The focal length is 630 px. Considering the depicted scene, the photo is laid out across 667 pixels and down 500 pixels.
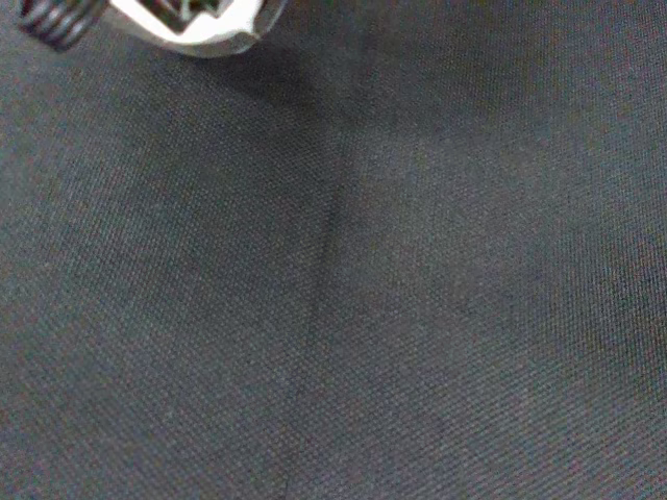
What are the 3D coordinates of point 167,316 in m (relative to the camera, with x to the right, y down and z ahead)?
(-0.026, 0.010, 0.099)

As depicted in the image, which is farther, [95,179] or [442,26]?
[442,26]

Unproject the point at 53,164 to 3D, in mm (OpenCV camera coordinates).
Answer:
(-48, -15, 109)

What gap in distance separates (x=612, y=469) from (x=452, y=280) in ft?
0.121

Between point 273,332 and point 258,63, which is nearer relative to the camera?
point 273,332

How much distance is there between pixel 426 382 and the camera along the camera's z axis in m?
0.099

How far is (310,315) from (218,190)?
0.092 ft

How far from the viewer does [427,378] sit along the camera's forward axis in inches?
3.92

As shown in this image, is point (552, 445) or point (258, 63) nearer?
point (552, 445)

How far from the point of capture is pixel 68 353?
0.095 metres

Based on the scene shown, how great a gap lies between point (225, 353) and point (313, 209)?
0.097 ft

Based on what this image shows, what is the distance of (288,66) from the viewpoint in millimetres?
126

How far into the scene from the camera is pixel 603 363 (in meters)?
0.104

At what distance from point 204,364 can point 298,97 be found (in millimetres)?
55

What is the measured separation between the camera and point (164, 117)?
117 mm

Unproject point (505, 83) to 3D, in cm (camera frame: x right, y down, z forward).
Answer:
(3.4, -3.4, 13.0)

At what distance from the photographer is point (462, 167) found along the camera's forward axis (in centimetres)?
11.9

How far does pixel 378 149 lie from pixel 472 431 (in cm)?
5.3

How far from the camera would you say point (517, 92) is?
0.426ft

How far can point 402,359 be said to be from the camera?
0.100 metres
